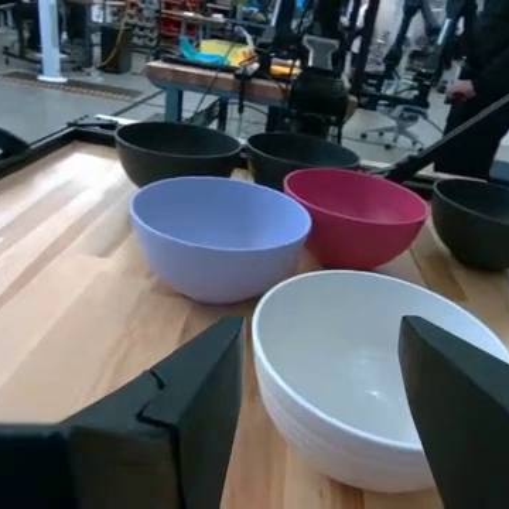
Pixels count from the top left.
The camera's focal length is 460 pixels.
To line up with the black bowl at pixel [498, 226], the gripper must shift right.
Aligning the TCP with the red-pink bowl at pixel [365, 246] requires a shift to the right.
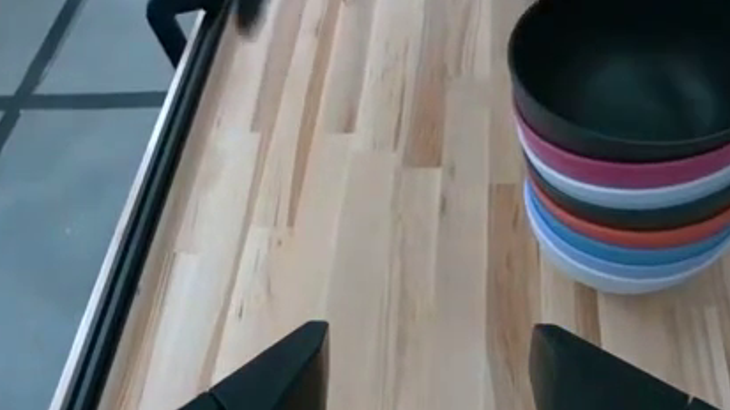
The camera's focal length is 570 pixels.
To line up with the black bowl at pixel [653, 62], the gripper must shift right.
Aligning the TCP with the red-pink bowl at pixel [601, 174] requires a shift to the right.
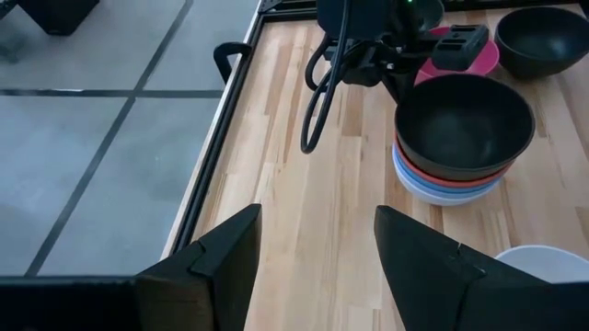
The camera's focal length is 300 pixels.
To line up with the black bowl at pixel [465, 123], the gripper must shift right.
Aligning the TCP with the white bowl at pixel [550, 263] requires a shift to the right.
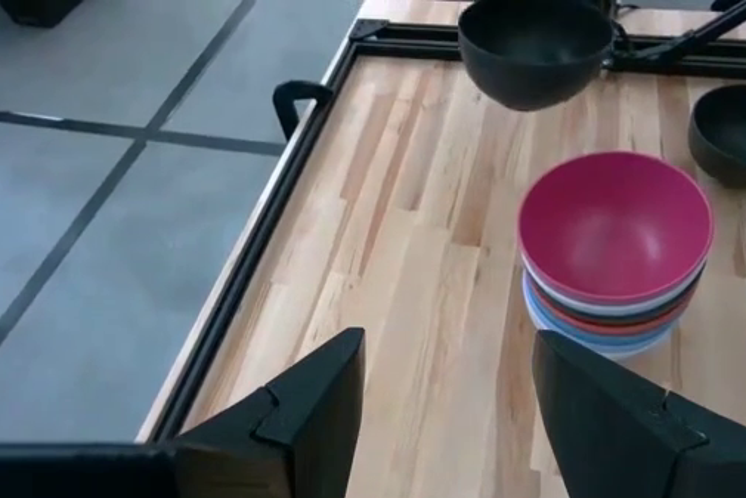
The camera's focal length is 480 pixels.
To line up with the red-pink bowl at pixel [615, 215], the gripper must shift right.
